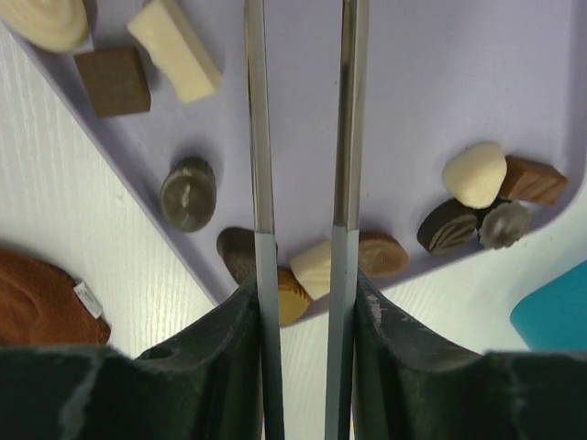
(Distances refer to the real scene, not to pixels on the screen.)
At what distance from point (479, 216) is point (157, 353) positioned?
0.19m

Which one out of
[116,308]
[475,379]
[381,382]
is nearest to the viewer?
[475,379]

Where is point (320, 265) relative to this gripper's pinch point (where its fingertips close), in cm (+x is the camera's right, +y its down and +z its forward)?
(0.9, 0.6, 6.7)

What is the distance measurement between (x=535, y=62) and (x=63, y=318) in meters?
0.27

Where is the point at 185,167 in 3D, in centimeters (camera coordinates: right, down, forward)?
(-4.6, -2.3, 17.3)

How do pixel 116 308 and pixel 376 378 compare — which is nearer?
pixel 376 378

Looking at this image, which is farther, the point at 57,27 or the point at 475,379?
the point at 57,27

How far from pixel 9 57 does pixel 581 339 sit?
0.33 m

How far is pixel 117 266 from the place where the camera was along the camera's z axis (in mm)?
218

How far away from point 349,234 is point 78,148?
0.457 ft

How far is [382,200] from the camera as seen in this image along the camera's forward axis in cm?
21.4

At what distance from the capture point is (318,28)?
162 millimetres

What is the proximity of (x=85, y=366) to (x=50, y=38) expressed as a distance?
5.58 inches

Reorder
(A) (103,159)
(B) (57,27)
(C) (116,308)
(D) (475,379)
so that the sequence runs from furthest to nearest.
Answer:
(C) (116,308)
(A) (103,159)
(B) (57,27)
(D) (475,379)

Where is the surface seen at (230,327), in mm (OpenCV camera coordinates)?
(-14, 24, 88)

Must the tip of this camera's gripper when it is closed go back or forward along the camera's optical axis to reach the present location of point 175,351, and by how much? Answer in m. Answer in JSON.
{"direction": "back", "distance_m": 0.076}

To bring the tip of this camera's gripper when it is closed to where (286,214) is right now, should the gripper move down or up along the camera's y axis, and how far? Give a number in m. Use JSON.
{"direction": "up", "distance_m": 0.022}

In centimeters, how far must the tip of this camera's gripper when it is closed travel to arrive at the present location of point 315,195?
6.7

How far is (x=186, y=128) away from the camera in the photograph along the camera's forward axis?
0.18 metres

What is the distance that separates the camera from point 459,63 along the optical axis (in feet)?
0.58

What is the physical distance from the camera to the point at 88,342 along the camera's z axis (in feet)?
0.75

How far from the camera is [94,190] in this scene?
19.2 cm

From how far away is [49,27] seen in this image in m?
0.13

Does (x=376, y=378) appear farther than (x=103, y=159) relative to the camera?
No

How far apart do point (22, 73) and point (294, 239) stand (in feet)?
0.46

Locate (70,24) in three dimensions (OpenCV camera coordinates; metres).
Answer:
(-0.075, -0.066, 0.136)

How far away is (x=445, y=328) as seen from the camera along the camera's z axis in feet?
0.95
